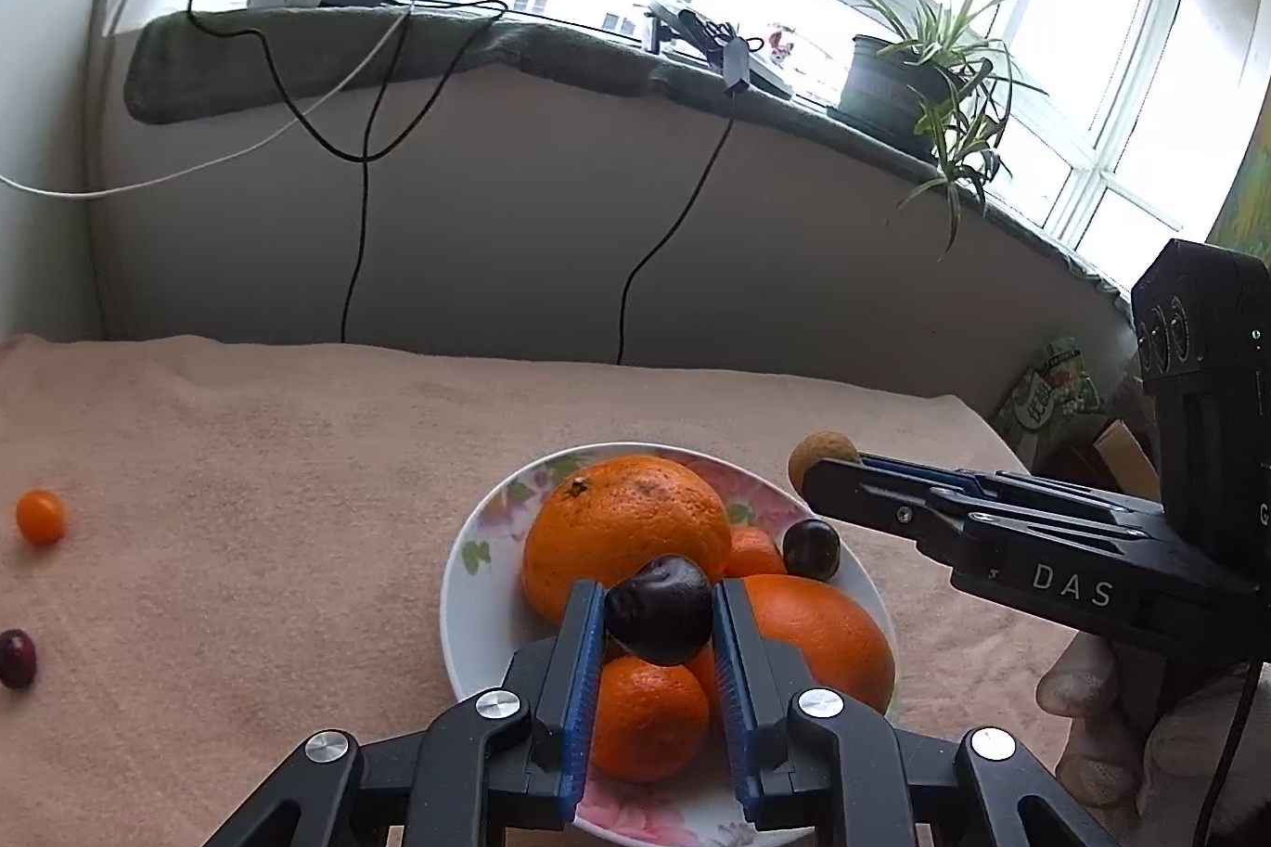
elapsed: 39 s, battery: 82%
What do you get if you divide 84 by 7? Dividing 84 by 7 gives 12.
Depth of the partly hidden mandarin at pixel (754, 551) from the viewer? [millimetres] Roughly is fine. 223
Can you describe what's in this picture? A gripper holds a small dark fruit over a flowered plate of orange citrus fruits on a pinkish cloth, while a second gripper on the right holds a round tan item.
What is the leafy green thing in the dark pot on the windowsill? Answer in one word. Plant
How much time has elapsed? 39 seconds
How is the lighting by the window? Very bright and washed out
